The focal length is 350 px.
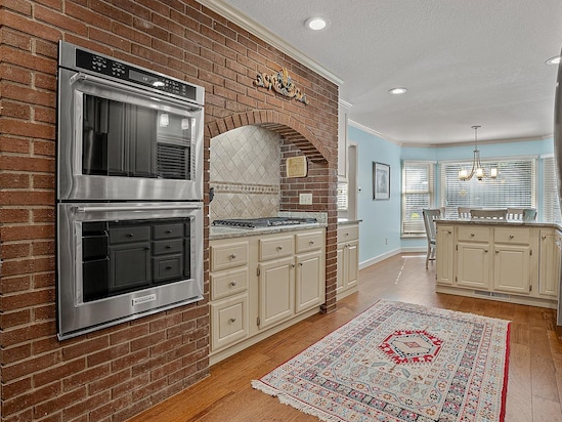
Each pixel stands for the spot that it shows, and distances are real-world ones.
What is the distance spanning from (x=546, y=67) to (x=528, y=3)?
1.35m

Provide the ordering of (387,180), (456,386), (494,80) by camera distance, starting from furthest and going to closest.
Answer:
(387,180), (494,80), (456,386)

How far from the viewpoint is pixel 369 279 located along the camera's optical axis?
16.5 feet

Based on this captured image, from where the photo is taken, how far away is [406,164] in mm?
7661

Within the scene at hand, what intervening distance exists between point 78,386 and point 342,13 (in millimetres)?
2652

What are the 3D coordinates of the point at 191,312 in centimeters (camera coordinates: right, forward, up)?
(-55, 218, -63)

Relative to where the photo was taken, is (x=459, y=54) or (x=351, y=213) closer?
(x=459, y=54)

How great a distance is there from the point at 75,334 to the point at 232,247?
1084mm

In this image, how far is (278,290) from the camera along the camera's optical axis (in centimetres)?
291

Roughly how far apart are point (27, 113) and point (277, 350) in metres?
2.14

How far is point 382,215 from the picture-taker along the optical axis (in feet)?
22.2

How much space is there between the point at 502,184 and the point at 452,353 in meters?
5.75

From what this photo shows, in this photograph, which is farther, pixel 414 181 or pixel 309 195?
pixel 414 181

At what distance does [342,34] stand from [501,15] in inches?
42.6

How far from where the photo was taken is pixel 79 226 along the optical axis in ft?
5.32

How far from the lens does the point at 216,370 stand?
7.74 ft

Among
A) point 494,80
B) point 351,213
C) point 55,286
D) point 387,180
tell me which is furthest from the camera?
point 387,180

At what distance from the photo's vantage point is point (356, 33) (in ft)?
8.66

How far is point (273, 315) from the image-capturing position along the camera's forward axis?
2.86 meters

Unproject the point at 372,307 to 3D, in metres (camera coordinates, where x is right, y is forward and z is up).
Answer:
(0.95, 3.64, -1.01)

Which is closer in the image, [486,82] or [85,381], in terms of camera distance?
[85,381]

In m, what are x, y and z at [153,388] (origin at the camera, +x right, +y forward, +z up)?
(-0.70, 1.96, -0.98)

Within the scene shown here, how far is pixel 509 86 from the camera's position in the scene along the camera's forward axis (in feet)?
12.4
